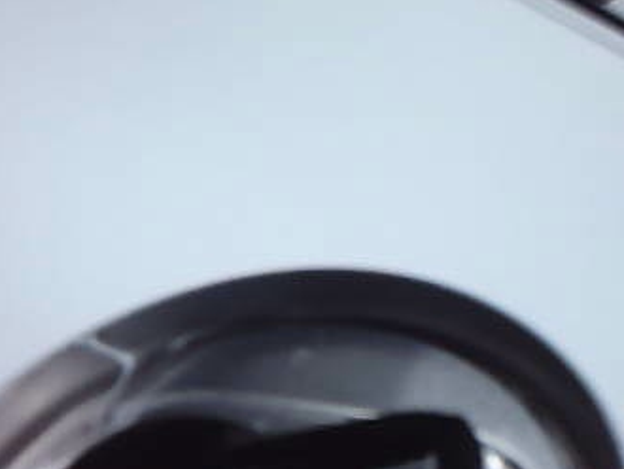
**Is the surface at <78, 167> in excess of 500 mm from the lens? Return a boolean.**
false

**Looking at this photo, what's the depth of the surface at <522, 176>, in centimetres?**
33.3 cm

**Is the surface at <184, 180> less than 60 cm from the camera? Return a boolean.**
true

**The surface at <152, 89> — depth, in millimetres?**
344 mm

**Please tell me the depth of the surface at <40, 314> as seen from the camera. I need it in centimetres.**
27.1 cm

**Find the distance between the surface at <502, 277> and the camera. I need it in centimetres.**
29.6 cm

